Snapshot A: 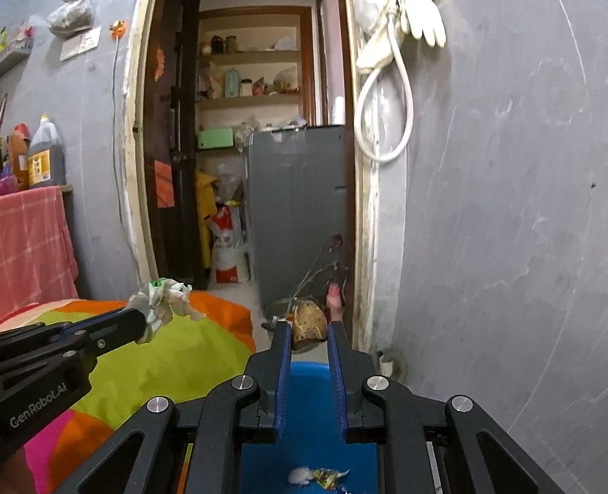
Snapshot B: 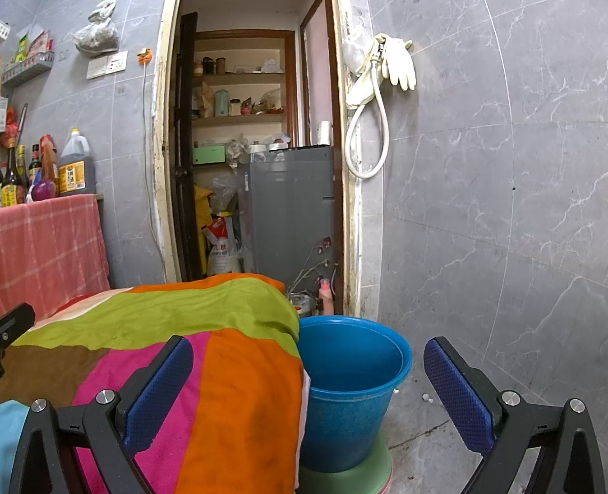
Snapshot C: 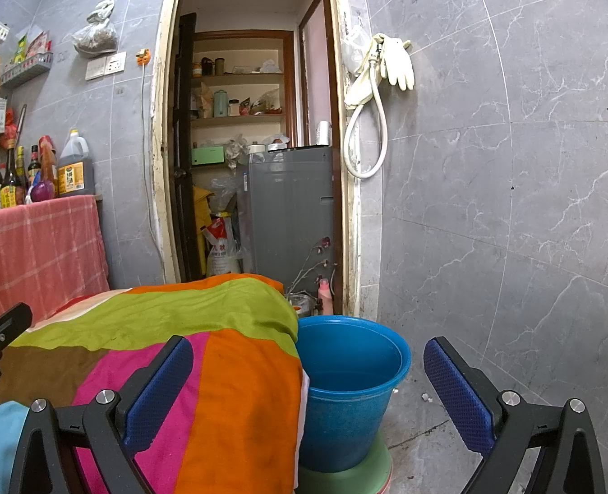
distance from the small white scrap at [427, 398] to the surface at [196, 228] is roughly 161 centimeters
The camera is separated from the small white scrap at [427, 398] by 78 centimeters.
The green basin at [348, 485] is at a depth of 41 centimeters.
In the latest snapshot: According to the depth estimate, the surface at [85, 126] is 69 centimeters from the camera.
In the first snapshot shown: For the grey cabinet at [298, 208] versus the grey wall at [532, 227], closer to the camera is the grey wall.
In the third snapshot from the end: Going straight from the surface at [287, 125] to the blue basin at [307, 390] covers 193 centimeters.
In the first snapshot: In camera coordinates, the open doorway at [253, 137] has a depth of 105 centimeters.
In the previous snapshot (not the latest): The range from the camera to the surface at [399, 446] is 62 centimeters.
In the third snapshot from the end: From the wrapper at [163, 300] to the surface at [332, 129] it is 112 centimeters.
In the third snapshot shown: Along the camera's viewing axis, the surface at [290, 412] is 26 centimeters out.
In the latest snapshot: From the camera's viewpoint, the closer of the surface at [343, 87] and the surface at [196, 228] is the surface at [343, 87].
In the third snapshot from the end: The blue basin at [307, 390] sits 38 centimeters from the camera.
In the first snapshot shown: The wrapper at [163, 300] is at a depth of 14 centimeters.
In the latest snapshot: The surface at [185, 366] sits 10 centimeters from the camera.
